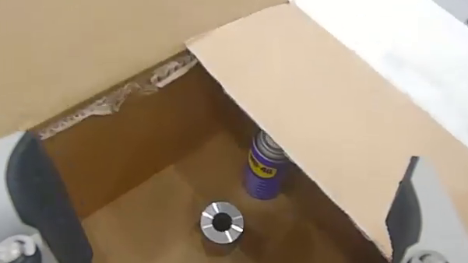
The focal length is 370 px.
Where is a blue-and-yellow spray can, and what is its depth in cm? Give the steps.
Location: (266, 167)
Endpoints: (247, 160), (285, 173)
Size in the image = √((285 − 247)² + (173 − 160)²) = 40 px
Actual size ≈ 3.7 cm
Depth = focal length × actual size / size in the image = 370 × 3.7 / 40 = 34.2 cm
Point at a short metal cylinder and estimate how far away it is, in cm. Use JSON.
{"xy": [222, 223], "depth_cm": 34.3}
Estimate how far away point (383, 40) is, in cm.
55.1
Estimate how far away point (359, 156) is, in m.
0.25
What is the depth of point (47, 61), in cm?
26.3
